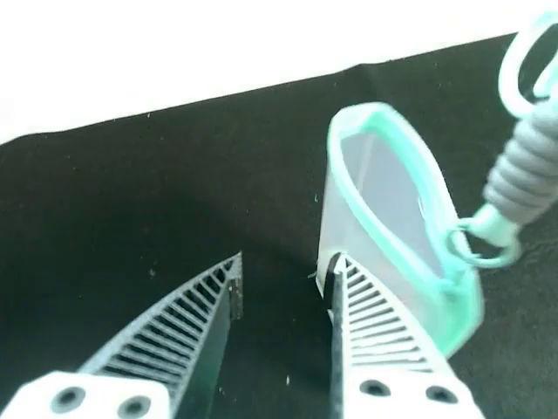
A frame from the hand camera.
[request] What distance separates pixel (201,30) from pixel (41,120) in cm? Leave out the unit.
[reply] 19.3
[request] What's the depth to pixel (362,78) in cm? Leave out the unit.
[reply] 45.3
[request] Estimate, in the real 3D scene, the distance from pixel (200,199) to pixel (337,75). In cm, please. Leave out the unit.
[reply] 21.2
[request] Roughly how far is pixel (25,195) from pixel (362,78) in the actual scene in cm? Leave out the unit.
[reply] 37.2
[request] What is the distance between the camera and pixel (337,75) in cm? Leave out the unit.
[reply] 45.3
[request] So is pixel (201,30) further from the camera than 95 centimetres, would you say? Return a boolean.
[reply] False
